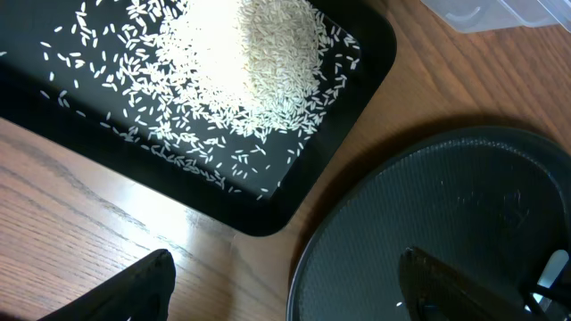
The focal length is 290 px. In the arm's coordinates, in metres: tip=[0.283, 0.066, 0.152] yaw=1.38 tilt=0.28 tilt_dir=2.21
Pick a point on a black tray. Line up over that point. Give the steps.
Black tray: at (30, 18)
Going straight down, the gripper lands at: (250, 154)
Error right in the image: about -0.148 m
Error up in the image: about 0.101 m
Image right, in the arm's axes = (cos(yaw), sin(yaw)) = (cos(1.38), sin(1.38)) = (0.190, 0.982)
Image up, in the arm's axes = (-sin(yaw), cos(yaw)) = (-0.982, 0.190)
Move = error right * image right + error up * image up = -0.148 * (0.190, 0.982) + 0.101 * (-0.982, 0.190) = (-0.127, -0.126) m
Goal = tip + move = (0.283, 0.066) + (-0.127, -0.126) = (0.156, -0.060) m
Length of the move = sqrt((-0.127)^2 + (-0.126)^2) = 0.179 m
Lined up already (within 0.02 m)? 0.179 >= 0.02, so no
